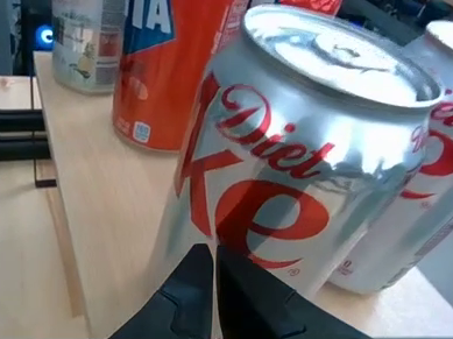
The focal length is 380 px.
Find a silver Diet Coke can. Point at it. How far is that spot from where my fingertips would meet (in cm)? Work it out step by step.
Where the fingertips would meet: pixel (221, 263), depth ≈ 10.9 cm
Silver Diet Coke can: pixel (302, 154), depth ≈ 9.4 cm
Ahead = object depth − fingertip depth = 9.4 − 10.9 = -1.5 cm
Right of the fingertips ≈ 1.9 cm
Down from the fingertips ≈ -3.0 cm
Straight-line distance = √(ahead² + right² + down²) = √((-1.5)² + 1.9² + (-3.0)²) = 3.9 cm
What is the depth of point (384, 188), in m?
0.100
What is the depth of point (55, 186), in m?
0.408
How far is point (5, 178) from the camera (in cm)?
39.9
